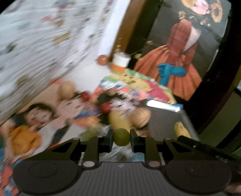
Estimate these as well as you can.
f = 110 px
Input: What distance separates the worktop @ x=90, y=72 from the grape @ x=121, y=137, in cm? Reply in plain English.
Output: The distance from the worktop @ x=90, y=72 to the grape @ x=121, y=137 is 41.3 centimeters.
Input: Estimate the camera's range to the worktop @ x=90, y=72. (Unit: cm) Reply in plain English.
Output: The worktop @ x=90, y=72 sits 48.2 centimeters from the camera.
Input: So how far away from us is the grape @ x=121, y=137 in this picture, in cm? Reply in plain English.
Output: Relative to the camera, the grape @ x=121, y=137 sits at a depth of 14.3 centimeters.
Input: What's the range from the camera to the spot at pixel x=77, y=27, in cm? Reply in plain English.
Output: The depth of the spot at pixel x=77, y=27 is 25.2 centimeters.
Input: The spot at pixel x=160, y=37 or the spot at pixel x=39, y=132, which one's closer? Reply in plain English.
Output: Between the spot at pixel x=39, y=132 and the spot at pixel x=160, y=37, the lens is nearest to the spot at pixel x=39, y=132.
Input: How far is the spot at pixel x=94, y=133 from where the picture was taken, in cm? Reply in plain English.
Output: The estimated depth of the spot at pixel x=94, y=133 from the camera is 22.1 centimeters.
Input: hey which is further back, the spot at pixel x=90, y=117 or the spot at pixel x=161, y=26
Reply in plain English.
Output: Of the two, the spot at pixel x=90, y=117 and the spot at pixel x=161, y=26, the farther is the spot at pixel x=161, y=26.
